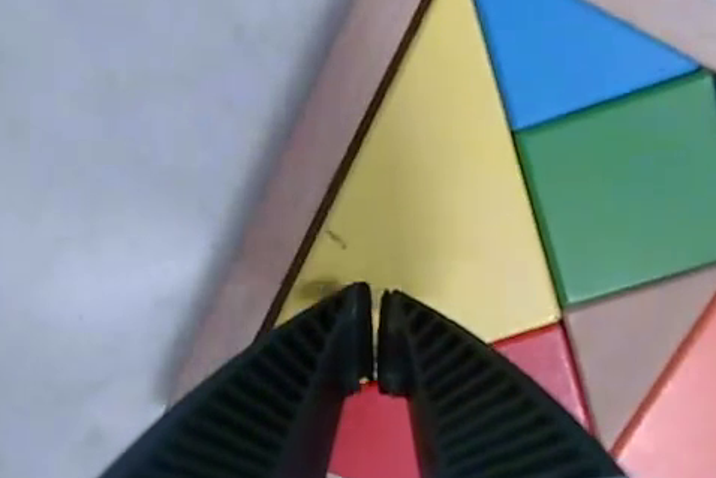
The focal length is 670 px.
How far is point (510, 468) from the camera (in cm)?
8.4
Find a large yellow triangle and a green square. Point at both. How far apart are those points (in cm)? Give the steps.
Large yellow triangle: pixel (430, 221), depth ≈ 12.5 cm
Green square: pixel (626, 176), depth ≈ 12.1 cm
Gap across the image ≈ 3.6 cm
Depth gap = 12.5 - 12.1 = 0.4 cm
Straight-line distance = √(gap across the image² + depth gap²) = √(3.6² + 0.4²) = 3.6 cm
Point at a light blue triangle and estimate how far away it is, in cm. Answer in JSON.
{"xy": [563, 56], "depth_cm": 11.7}
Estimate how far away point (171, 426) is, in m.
0.09
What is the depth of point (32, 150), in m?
0.13
